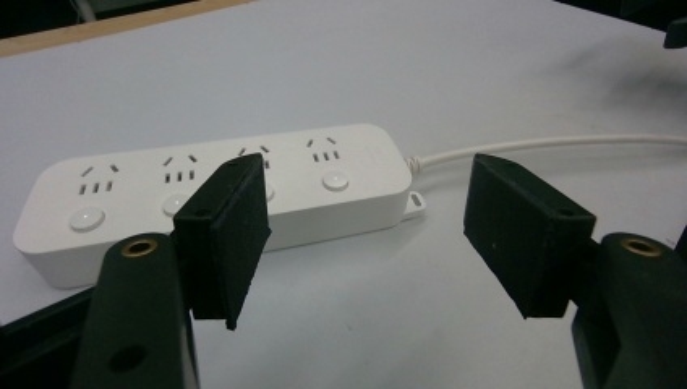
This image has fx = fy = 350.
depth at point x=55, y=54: 35.3 cm
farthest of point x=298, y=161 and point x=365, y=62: point x=365, y=62
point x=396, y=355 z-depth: 16.7 cm
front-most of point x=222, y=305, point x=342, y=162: point x=222, y=305
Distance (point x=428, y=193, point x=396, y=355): 11.3 cm
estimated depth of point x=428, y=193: 24.3 cm
